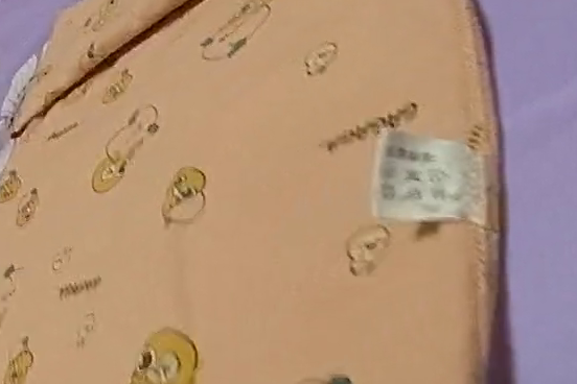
the white label seen at x=422, y=178 how wide
[A] 2.4 centimeters [B] 1.2 centimeters
Answer: [A] 2.4 centimeters
I'm trying to tell which is farther from the camera, the white label seen at x=422, y=178 or the garment seen at x=190, y=248.
[A] the garment [B] the white label
Answer: [A] the garment
how far is it the garment seen at x=190, y=248 to the white label seen at x=422, y=178
[A] 34.1 centimeters [B] 22.2 centimeters [C] 9.5 centimeters [D] 14.5 centimeters
Answer: [C] 9.5 centimeters
